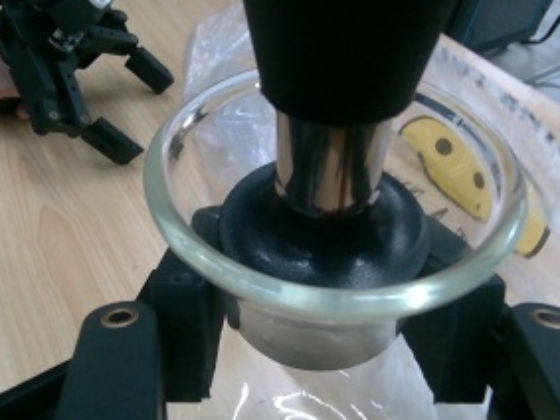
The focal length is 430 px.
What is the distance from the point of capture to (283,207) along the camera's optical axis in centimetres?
7.4

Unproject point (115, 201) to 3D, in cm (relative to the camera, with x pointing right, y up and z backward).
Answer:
(-12.0, 0.6, -31.1)

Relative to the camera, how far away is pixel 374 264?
0.230ft

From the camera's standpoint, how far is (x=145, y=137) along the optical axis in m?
0.358

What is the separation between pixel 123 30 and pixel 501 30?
6.113 feet

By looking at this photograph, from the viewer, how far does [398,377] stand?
0.236 meters

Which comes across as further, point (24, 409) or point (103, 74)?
point (103, 74)

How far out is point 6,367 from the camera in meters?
0.230

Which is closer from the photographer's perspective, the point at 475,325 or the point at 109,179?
the point at 475,325

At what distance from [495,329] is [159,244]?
247mm

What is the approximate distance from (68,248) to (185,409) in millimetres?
134

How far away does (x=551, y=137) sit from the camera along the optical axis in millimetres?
290

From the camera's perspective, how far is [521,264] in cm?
29.4

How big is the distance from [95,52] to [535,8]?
2.063 m

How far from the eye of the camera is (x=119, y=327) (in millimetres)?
65

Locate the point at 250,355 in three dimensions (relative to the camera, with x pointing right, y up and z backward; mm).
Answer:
(-17, -83, -244)

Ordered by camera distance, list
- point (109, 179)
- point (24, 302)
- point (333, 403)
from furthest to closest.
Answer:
point (109, 179), point (24, 302), point (333, 403)
